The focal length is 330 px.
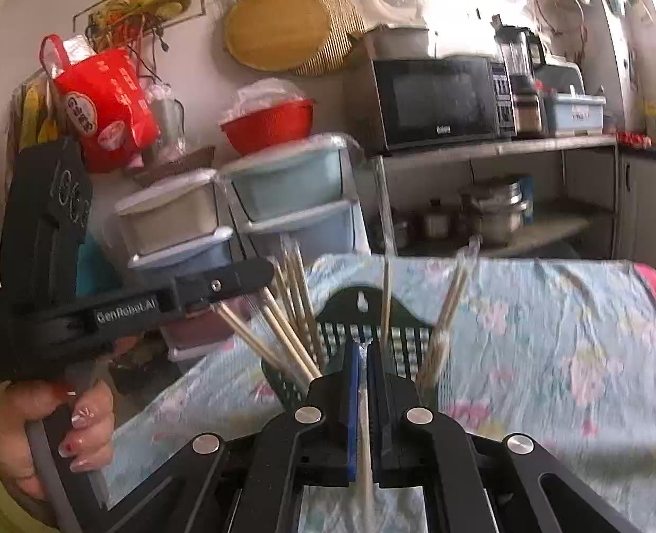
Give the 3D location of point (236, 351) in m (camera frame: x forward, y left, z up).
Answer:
(0.537, 0.160, -0.145)

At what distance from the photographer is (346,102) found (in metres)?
1.034

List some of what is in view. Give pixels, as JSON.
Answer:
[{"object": "wrapped chopstick", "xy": [364, 479]}]

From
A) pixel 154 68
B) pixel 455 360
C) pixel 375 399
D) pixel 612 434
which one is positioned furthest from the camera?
pixel 154 68

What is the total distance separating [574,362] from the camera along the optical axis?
31.2 cm

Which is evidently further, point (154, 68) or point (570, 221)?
point (570, 221)

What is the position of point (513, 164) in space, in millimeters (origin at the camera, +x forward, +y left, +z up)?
(1279, -847, 482)

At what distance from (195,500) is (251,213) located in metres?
0.860

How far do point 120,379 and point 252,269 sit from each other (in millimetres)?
1189

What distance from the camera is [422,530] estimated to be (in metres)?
0.201

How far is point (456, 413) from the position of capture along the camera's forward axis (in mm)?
315

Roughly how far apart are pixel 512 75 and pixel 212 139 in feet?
3.481

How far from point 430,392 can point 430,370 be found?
1.16 inches

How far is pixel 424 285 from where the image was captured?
60.0 cm

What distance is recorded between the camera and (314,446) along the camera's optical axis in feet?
0.239

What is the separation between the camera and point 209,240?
84.4 cm

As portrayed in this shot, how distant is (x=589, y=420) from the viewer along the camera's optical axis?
23.0cm

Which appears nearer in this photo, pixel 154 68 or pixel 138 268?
pixel 138 268
